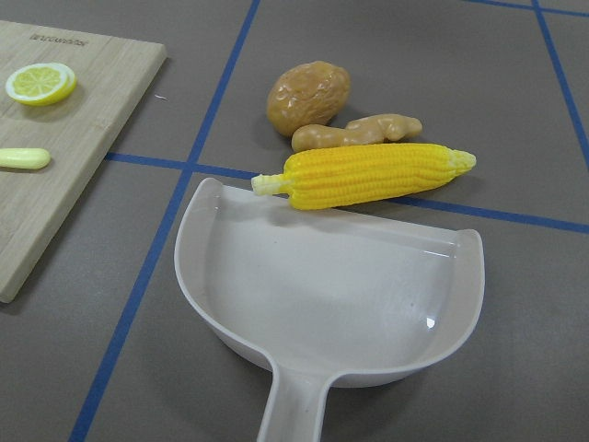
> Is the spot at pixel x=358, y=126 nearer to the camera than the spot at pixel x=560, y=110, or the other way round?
The spot at pixel x=358, y=126.
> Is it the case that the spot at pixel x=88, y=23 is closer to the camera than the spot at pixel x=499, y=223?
No.
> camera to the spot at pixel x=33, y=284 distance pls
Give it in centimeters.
About 33.1 cm.
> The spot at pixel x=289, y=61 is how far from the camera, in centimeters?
About 50.4 cm.
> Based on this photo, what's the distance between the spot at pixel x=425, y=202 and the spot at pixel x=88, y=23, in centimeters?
About 46.1 cm.
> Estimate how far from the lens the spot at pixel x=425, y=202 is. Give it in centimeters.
About 39.3 cm.
